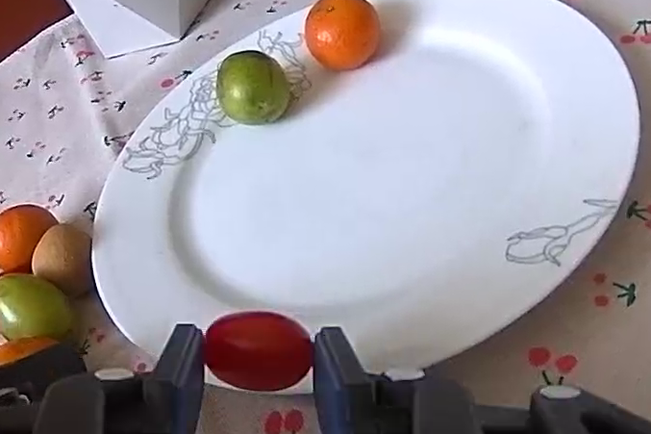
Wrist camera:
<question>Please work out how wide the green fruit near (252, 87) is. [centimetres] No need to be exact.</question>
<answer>Roughly 3 centimetres.</answer>
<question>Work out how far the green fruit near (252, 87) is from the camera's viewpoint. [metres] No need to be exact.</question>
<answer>Looks like 0.28 metres.</answer>
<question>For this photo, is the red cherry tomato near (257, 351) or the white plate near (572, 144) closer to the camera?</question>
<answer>That's the red cherry tomato.</answer>
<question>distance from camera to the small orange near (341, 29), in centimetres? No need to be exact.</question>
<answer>29 centimetres or so.</answer>
